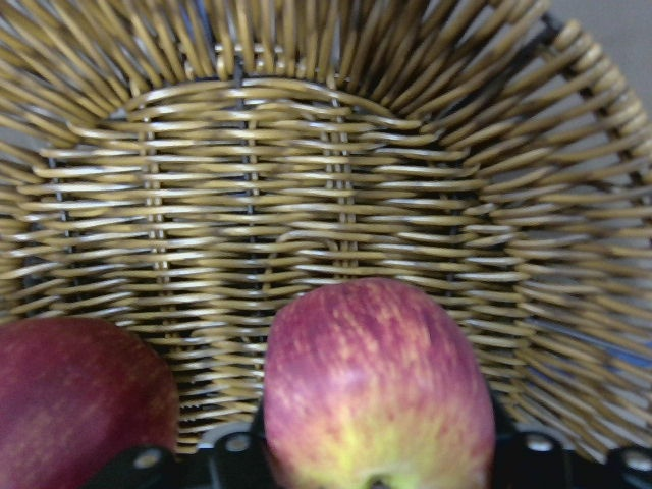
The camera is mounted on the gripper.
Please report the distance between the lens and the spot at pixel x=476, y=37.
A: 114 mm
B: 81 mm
A

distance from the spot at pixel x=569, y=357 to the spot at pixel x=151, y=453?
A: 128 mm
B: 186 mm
A

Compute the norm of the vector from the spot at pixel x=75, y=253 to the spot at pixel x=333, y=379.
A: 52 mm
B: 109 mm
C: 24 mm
B

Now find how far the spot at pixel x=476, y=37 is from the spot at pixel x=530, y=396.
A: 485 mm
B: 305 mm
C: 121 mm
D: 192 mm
C

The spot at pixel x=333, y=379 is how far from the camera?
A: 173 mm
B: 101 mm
B

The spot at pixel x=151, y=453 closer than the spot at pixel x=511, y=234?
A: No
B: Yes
B

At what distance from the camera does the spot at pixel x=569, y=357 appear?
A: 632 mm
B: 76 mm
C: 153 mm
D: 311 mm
C

